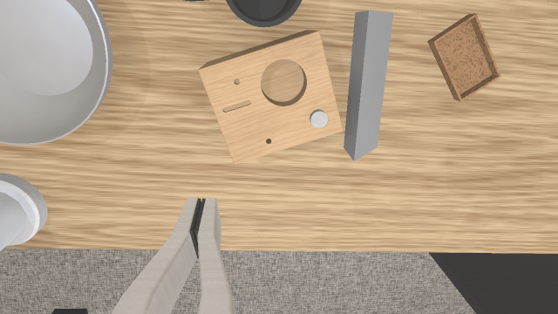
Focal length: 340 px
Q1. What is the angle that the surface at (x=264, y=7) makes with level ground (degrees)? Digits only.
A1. 0

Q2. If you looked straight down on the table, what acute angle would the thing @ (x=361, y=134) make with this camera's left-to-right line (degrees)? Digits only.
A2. 89

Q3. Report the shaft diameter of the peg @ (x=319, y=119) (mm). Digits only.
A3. 16

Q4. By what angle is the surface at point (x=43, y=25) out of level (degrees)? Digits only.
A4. 0

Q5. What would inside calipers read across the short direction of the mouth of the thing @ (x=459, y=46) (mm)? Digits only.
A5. 47

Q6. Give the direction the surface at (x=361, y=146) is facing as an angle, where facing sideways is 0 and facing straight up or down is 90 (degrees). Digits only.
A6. 43

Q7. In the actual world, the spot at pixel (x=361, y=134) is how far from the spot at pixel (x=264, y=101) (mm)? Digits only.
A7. 123

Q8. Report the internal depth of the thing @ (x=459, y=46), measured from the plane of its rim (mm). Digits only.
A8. 12

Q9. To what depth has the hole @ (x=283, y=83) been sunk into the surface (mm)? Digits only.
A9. 21

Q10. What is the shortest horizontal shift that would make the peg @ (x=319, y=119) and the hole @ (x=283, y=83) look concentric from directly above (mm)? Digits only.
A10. 47

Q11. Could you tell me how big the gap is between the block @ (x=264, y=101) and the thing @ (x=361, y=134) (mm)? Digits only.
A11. 22

